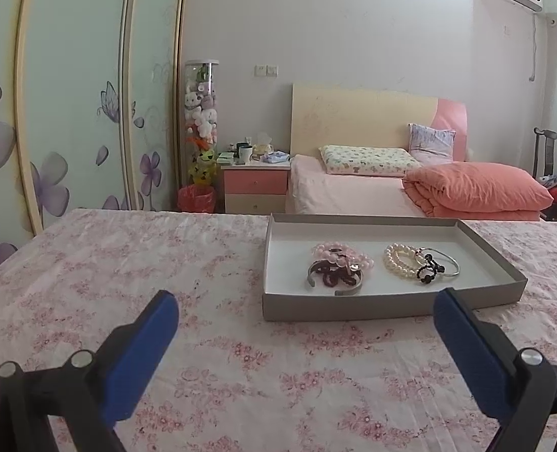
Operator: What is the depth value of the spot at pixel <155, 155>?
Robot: Around 189.0 centimetres.
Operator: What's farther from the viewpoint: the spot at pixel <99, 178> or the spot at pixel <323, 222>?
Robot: The spot at pixel <99, 178> is farther.
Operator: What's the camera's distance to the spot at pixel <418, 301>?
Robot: It's 29.6 centimetres away.
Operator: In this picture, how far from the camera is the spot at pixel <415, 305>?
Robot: 29.9 centimetres from the camera.
